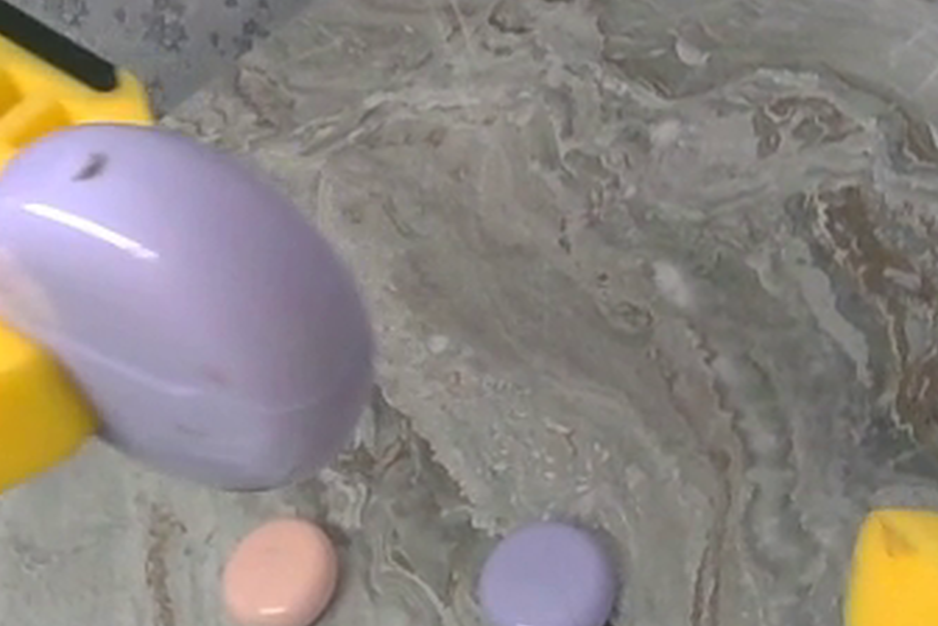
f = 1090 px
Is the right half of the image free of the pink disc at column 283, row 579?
yes
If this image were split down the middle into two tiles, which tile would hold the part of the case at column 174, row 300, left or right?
left
